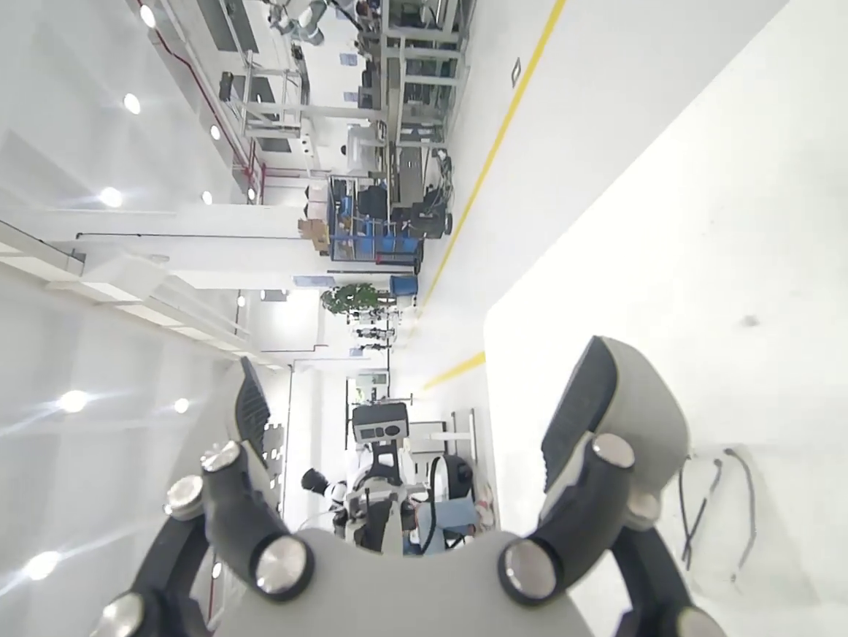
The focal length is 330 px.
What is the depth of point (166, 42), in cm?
476.5
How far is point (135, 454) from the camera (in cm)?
475.5
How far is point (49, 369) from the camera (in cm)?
388.4
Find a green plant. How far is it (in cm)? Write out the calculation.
Position in the image: (351, 296)
Opposite edges: (323, 305), (379, 292)
Size in pixels = √((379 − 323)² + (305 − 292)²) = 57 px
True size ≈ 107.3 cm
Distance from the camera = focal length × true size ÷ size in pixels = 330 × 107.3 ÷ 57 = 621.2 cm
